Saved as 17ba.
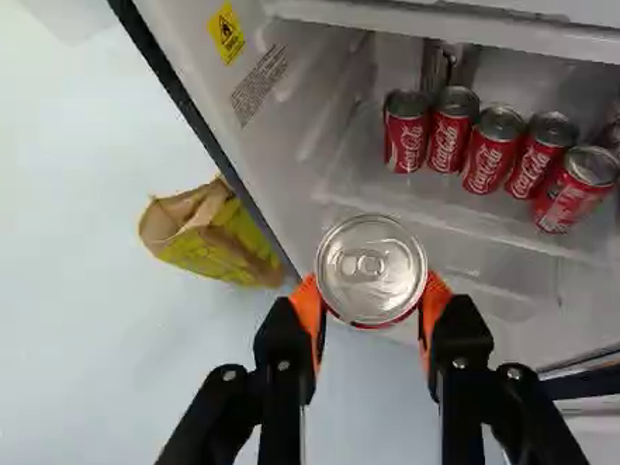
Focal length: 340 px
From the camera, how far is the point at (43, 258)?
around 1.011 m
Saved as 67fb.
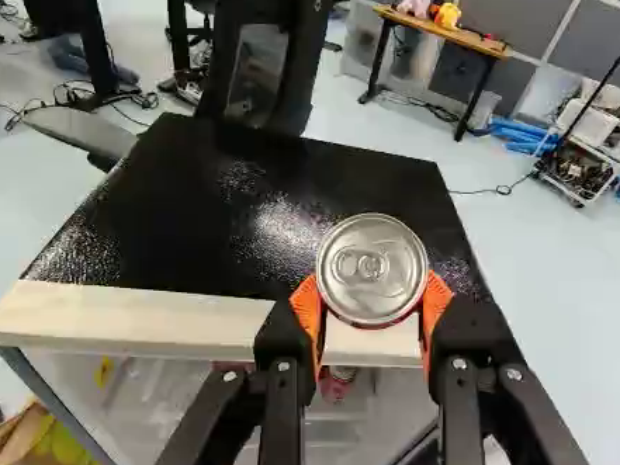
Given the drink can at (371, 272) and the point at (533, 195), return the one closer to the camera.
the drink can at (371, 272)
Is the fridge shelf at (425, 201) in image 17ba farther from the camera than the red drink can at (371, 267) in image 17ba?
yes
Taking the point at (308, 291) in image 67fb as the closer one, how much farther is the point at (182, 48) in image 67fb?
around 2.102 m
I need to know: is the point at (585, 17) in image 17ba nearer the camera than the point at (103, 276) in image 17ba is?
yes
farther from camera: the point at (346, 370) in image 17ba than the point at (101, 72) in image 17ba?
no
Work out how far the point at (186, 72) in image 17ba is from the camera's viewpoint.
around 0.239 m
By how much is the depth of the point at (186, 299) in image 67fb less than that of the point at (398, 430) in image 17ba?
0.308 m
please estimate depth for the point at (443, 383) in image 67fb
around 0.115 m
